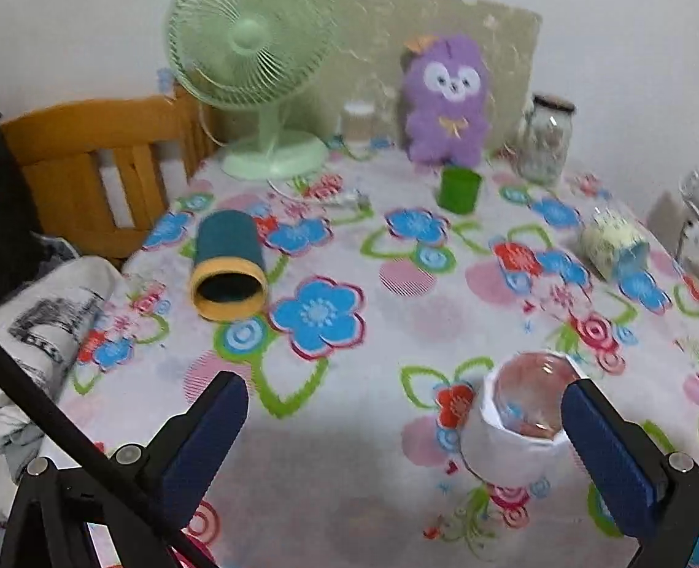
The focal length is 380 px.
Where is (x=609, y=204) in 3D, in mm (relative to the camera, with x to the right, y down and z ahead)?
(424, -130, 505)

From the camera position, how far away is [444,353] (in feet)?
0.950

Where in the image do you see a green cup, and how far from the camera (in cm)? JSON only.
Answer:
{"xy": [459, 188], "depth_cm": 42.8}

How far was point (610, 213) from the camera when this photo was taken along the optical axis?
34.0 cm

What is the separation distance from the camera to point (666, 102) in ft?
1.744

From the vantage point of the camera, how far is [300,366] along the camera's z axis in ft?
0.923

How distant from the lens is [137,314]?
31.3 cm

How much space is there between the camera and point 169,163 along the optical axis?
2.168ft

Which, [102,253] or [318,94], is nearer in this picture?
[318,94]

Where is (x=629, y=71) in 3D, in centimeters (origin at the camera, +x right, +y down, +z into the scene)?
(54.5, -42.8, 50.7)

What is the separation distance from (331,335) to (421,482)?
0.454ft

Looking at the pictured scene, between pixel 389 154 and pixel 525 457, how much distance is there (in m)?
0.525

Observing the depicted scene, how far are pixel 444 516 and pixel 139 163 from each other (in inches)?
29.12

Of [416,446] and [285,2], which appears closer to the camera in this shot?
[416,446]

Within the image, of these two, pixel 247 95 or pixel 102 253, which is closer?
pixel 247 95

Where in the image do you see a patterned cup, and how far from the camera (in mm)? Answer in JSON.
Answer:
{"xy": [612, 242], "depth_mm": 326}

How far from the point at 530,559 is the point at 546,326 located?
0.209 meters

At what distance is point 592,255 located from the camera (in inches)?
14.10

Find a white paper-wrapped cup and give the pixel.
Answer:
[514,422]

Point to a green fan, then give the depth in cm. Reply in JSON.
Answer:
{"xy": [251, 48], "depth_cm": 35.9}

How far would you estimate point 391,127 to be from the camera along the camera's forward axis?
0.633 m
